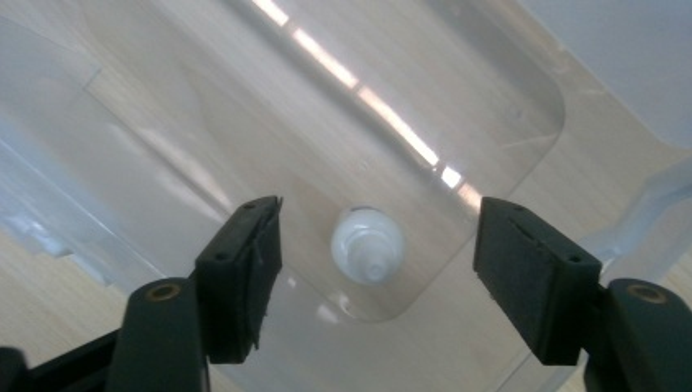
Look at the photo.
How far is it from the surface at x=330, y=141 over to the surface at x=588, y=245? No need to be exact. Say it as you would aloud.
Sixteen centimetres
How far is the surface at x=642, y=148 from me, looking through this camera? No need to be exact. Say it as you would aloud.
Twenty centimetres
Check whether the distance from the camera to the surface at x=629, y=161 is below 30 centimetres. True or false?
True
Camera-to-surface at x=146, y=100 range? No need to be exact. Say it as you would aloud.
Nineteen centimetres
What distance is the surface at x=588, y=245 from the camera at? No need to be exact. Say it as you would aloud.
Twenty-one centimetres
